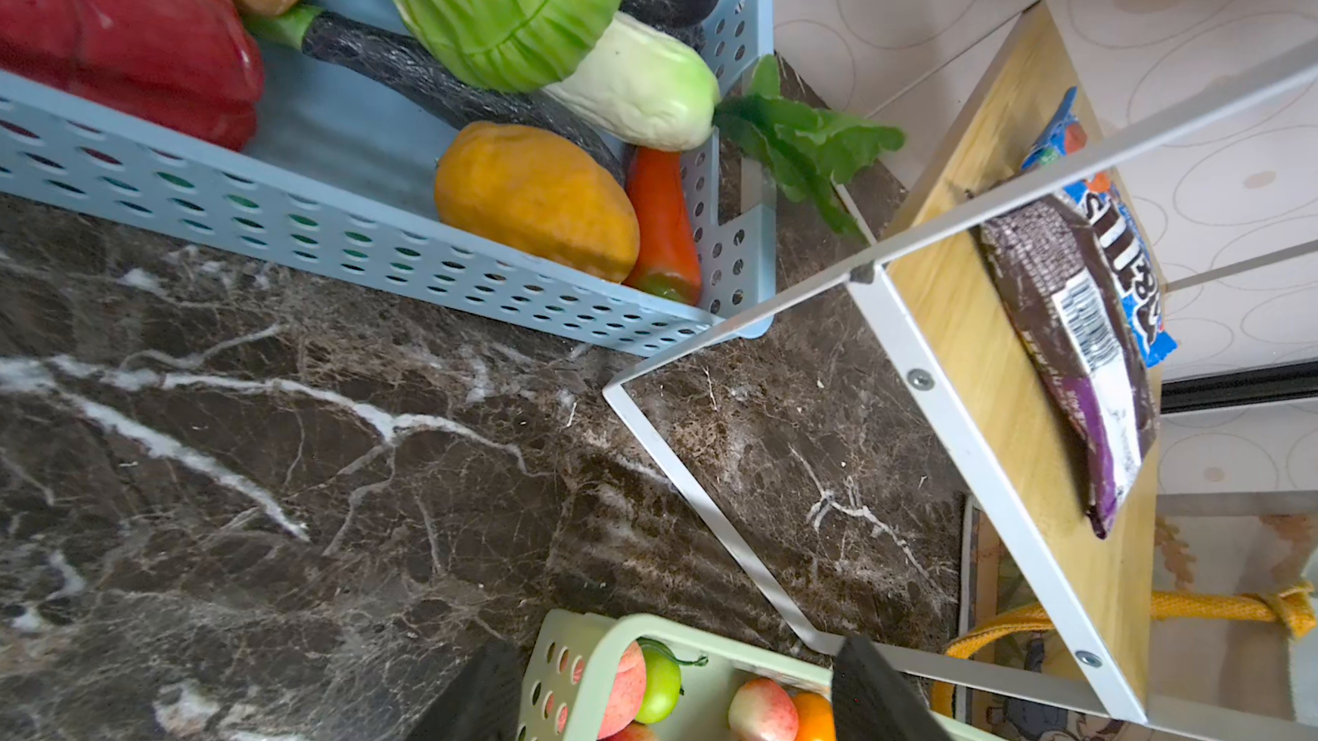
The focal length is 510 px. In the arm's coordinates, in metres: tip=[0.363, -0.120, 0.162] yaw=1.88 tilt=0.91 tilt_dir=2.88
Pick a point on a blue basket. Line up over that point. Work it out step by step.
Blue basket: pixel (317, 202)
Going straight down, the gripper lands at: (460, 595)
Gap right in the image ≈ -0.067 m
Gap up in the image ≈ 0.106 m
Image right, in the arm's axes = (cos(yaw), sin(yaw)) = (cos(1.88), sin(1.88)) = (-0.304, 0.953)
Image up, in the arm's axes = (-sin(yaw), cos(yaw)) = (-0.953, -0.304)
Move = gap right × image right + gap up × image up = -0.067 × (-0.304, 0.953) + 0.106 × (-0.953, -0.304) = (-0.081, -0.096) m
Target = tip + move = (0.363, -0.120) + (-0.081, -0.096) = (0.282, -0.216) m
Distance to move = √((-0.081)² + (-0.096)²) = 0.126 m
Lined up before the move (within 0.02 m)? 0.126 ≥ 0.02, so no
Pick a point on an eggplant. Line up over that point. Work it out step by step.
Eggplant: pixel (378, 54)
Going straight down, the gripper lands at: (460, 595)
Gap right in the image ≈ -0.059 m
Gap up in the image ≈ 0.199 m
Image right, in the arm's axes = (cos(yaw), sin(yaw)) = (cos(1.88), sin(1.88)) = (-0.304, 0.953)
Image up, in the arm's axes = (-sin(yaw), cos(yaw)) = (-0.953, -0.304)
Move = gap right × image right + gap up × image up = -0.059 × (-0.304, 0.953) + 0.199 × (-0.953, -0.304) = (-0.172, -0.117) m
Target = tip + move = (0.363, -0.120) + (-0.172, -0.117) = (0.191, -0.237) m
Distance to move = √((-0.172)² + (-0.117)²) = 0.208 m
Lined up before the move (within 0.02 m)? 0.208 ≥ 0.02, so no
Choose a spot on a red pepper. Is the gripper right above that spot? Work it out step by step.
Red pepper: pixel (85, 10)
Going straight down, the gripper lands at: (460, 595)
Gap right in the image ≈ -0.124 m
Gap up in the image ≈ 0.149 m
Image right, in the arm's axes = (cos(yaw), sin(yaw)) = (cos(1.88), sin(1.88)) = (-0.304, 0.953)
Image up, in the arm's axes = (-sin(yaw), cos(yaw)) = (-0.953, -0.304)
Move = gap right × image right + gap up × image up = -0.124 × (-0.304, 0.953) + 0.149 × (-0.953, -0.304) = (-0.104, -0.163) m
Target = tip + move = (0.363, -0.120) + (-0.104, -0.163) = (0.259, -0.283) m
Distance to move = √((-0.104)² + (-0.163)²) = 0.193 m
Lined up (within 0.02 m)? 0.193 ≥ 0.02, so no
